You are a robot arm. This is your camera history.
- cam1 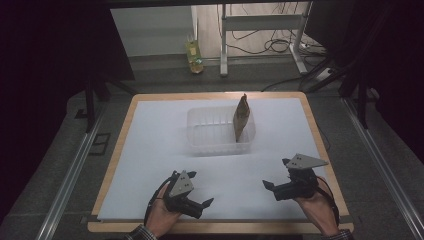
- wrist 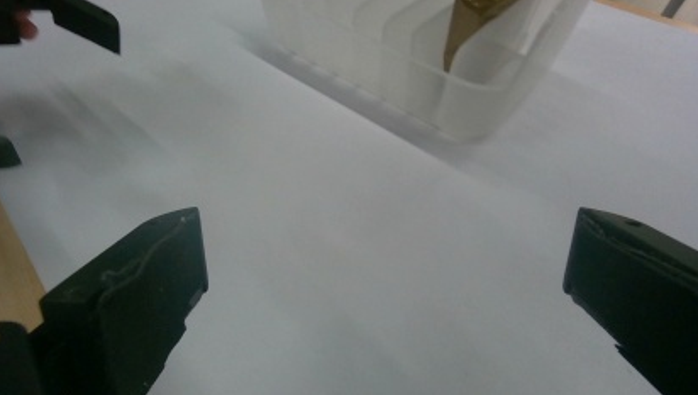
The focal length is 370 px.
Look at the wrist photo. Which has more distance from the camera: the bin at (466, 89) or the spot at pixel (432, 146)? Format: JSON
{"answer": "spot at pixel (432, 146)"}

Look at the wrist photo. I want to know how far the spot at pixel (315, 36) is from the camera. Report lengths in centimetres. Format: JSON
{"answer_cm": 28.1}

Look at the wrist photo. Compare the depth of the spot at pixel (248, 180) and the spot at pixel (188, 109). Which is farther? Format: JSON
{"answer": "spot at pixel (188, 109)"}

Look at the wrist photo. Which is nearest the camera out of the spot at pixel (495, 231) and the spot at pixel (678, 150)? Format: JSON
{"answer": "spot at pixel (495, 231)"}

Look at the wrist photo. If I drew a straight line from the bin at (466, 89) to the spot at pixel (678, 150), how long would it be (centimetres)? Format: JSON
{"answer_cm": 16.2}

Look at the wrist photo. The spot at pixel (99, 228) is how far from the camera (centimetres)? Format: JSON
{"answer_cm": 22.2}

